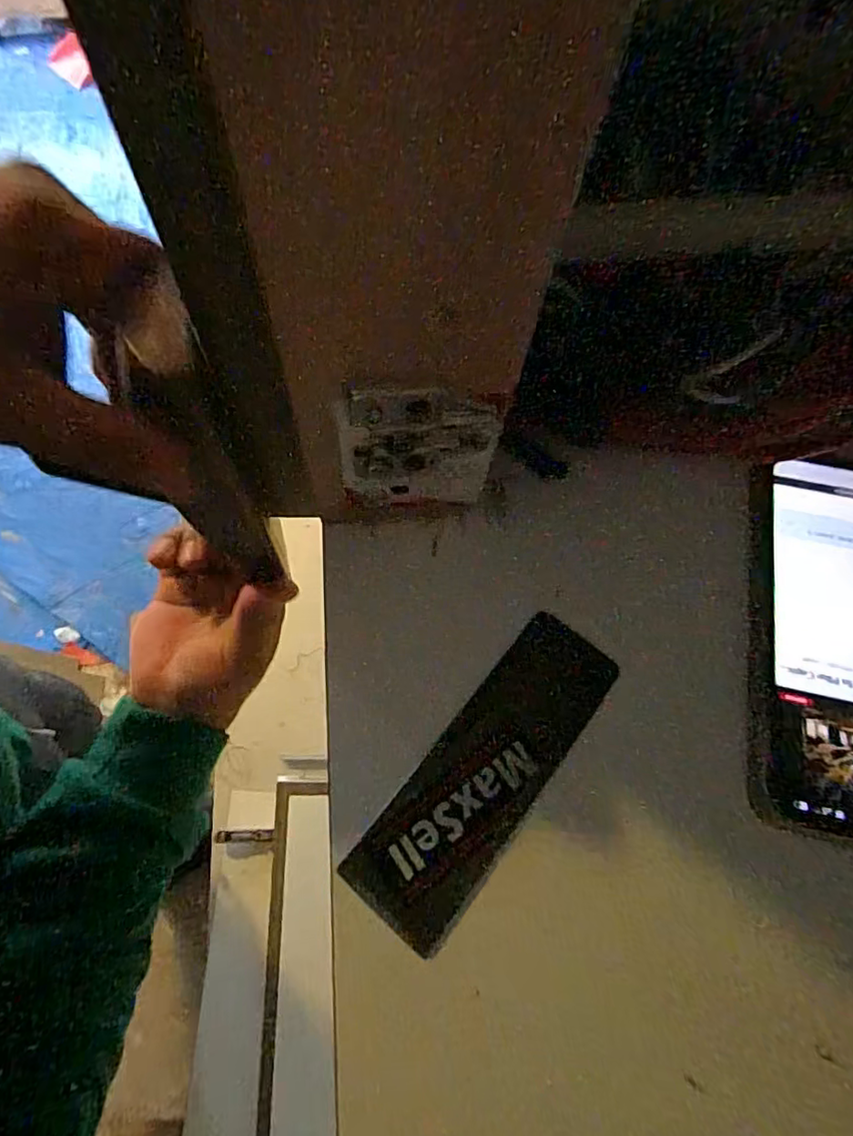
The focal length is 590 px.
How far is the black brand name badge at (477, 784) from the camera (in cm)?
23.1
